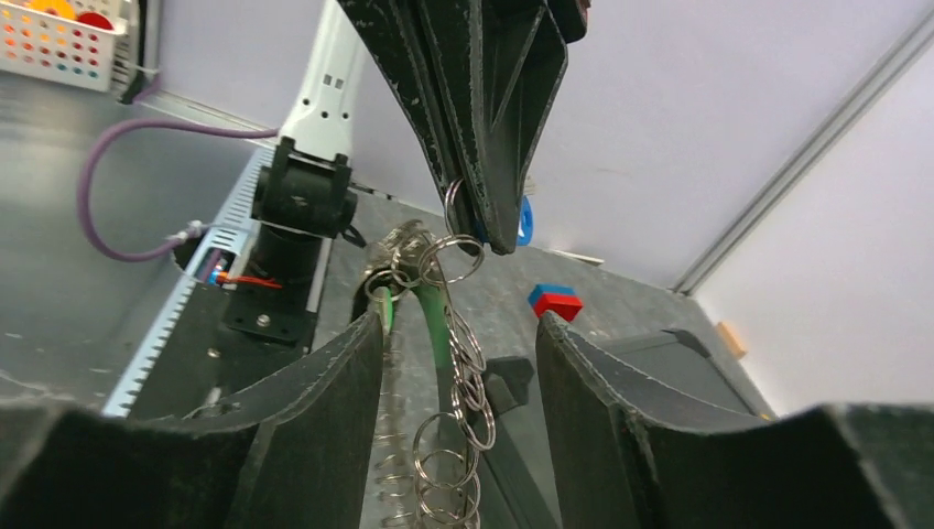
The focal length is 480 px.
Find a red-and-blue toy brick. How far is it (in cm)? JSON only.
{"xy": [555, 298], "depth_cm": 65.2}
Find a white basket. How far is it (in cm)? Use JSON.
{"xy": [56, 50], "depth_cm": 56.1}
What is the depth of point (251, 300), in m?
0.455
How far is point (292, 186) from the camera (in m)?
0.407
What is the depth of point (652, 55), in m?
0.711
